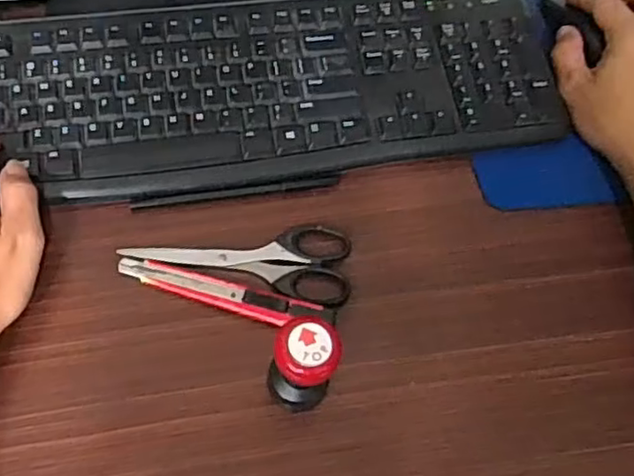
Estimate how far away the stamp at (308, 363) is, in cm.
37.3
